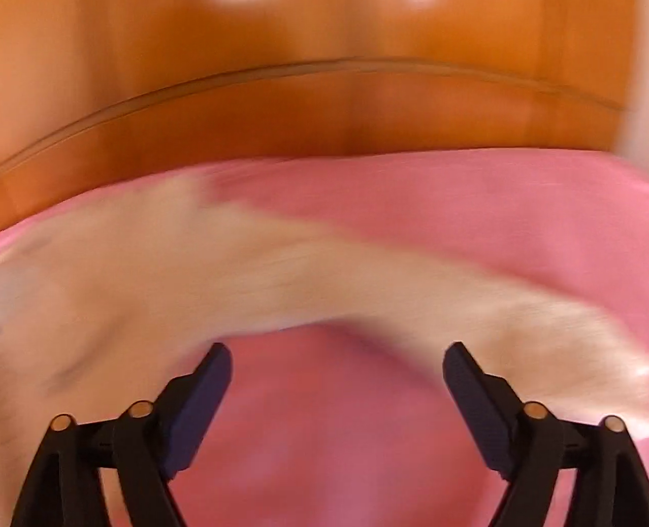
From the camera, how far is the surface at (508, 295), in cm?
21.2
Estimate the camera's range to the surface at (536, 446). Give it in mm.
51
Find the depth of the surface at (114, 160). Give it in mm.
376
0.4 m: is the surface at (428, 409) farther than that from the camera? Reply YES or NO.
NO
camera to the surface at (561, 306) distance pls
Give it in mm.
199
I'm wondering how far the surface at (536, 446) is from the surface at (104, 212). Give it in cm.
42.0
